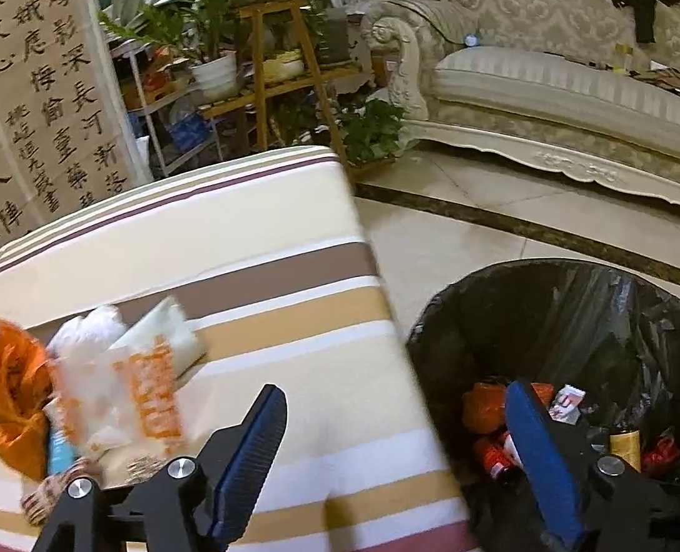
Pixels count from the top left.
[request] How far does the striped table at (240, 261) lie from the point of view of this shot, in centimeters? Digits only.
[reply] 23.1
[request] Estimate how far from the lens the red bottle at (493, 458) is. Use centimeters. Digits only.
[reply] 26.3
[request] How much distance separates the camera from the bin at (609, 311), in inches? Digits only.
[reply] 10.6
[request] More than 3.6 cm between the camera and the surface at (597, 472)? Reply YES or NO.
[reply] YES
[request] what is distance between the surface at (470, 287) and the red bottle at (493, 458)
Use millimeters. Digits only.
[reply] 141
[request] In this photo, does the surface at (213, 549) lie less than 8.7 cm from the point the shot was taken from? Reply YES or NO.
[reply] YES
